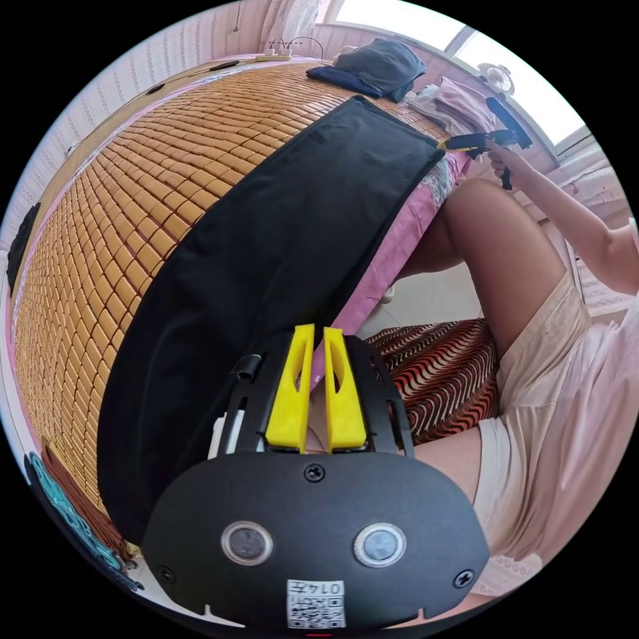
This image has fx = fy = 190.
Operator: For the point at <185, 213> and the point at <417, 213>, whose distance to the camera is larger?
Robot: The point at <417, 213>.
Operator: Measure the point at <300, 291> to the point at <417, 213>, straight line. Answer in m. A rough figure will do.
Robot: 0.22 m.
Operator: nearer the camera? the point at <300, 291> or the point at <390, 167>
Robot: The point at <300, 291>.
Operator: the depth at the point at <289, 205>? Answer in m. A rough figure will do.
Robot: 0.18 m.
Operator: Give an estimate of the distance between the point at <213, 363> and the point at <390, 167>. Answer in m. A rough figure will do.
Robot: 0.35 m.
